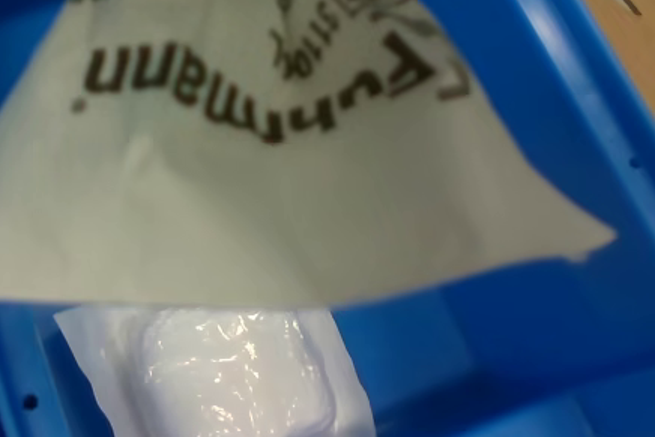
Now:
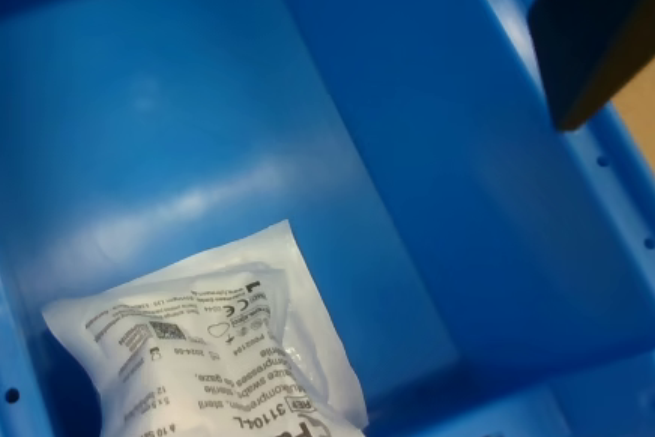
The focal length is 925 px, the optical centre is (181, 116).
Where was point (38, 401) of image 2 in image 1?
[57, 408]
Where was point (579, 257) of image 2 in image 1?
[608, 262]
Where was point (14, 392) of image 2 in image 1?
[32, 398]
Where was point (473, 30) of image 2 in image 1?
[499, 29]
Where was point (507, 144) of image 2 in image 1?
[533, 146]
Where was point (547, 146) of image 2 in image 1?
[577, 147]
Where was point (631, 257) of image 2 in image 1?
out of view
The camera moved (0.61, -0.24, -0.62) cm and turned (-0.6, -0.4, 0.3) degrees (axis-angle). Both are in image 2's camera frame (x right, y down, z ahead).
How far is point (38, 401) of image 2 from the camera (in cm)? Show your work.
In image 1: (57, 408)
Lens distortion: small
With the camera's turn undone = (57, 408) rotated by (0.6, 0.4, -0.3) degrees = (65, 398)
Disparity in x = 65 - 38 = 27 px
Pixels from centre = 65 - 181 = -116 px
Depth = (focal length · move right - pixels from centre · move ahead) / disparity = (925 · 0.61 - (-116) · (-0.62)) / 27 = (564.25 - 71.92) / 27 = 492.33 / 27 = 18.2 cm
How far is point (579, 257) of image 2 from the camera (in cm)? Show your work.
In image 1: (608, 262)
Lens distortion: small
With the camera's turn undone = (608, 262) rotated by (0.6, 0.4, -0.3) degrees = (616, 250)
Disparity in x = 616 - 579 = 37 px
Pixels from centre = 616 - 181 = 435 px
Depth = (focal length · move right - pixels from centre · move ahead) / disparity = (925 · 0.61 - 435 · (-0.62)) / 37 = (564.25 - (-269.7)) / 37 = 833.95 / 37 = 22.5 cm
